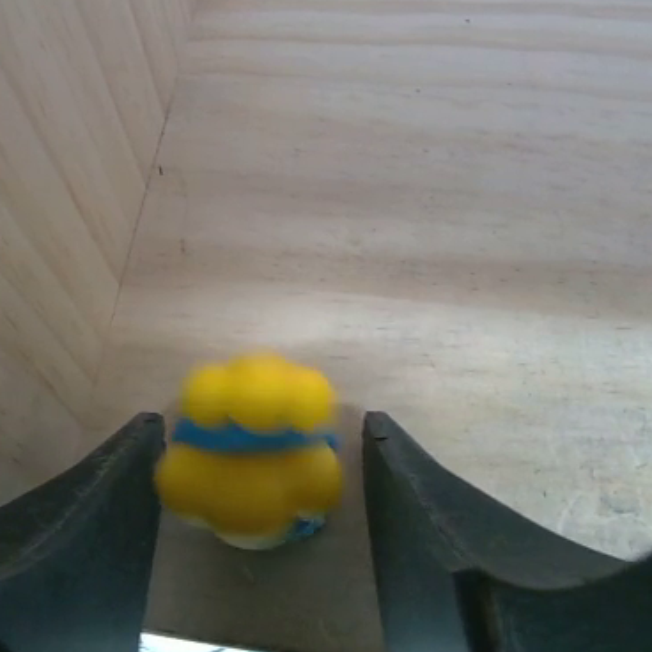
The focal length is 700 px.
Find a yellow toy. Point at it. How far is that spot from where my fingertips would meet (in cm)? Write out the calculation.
Where the fingertips would meet: at (261, 430), depth ≈ 14.9 cm
Yellow toy: at (247, 472), depth ≈ 11.0 cm
Forward = object depth - fingertip depth = 11.0 - 14.9 = -3.9 cm
Right of the fingertips ≈ -0.1 cm
Down from the fingertips ≈ 0.1 cm
Straight-line distance = √(forward² + right² + down²) = √((-3.9)² + (-0.1)² + 0.1²) = 3.9 cm
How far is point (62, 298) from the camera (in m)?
0.140
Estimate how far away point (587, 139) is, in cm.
18.2
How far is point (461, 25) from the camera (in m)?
0.200
